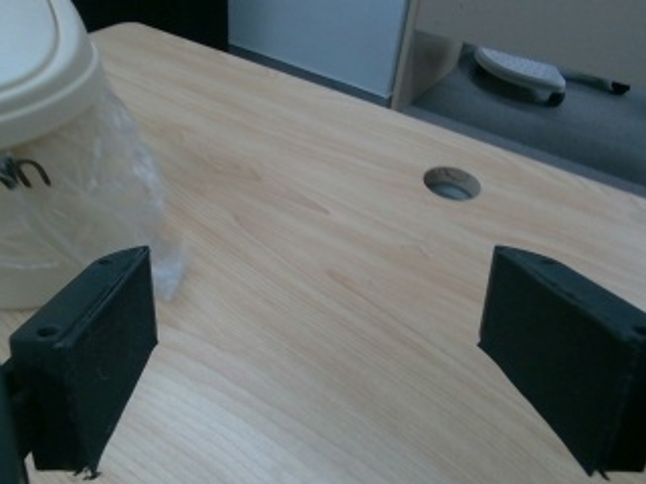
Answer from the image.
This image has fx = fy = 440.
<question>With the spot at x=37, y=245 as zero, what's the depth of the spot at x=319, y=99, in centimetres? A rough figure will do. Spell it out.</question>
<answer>twenty-eight centimetres</answer>
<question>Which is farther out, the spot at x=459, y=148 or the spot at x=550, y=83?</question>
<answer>the spot at x=550, y=83</answer>
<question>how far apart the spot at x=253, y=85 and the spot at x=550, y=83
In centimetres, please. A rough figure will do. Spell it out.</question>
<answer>one hundred sixty-three centimetres</answer>
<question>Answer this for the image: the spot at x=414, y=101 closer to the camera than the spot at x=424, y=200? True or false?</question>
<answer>false</answer>
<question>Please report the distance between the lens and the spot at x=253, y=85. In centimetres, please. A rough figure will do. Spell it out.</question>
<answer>fifty-one centimetres</answer>
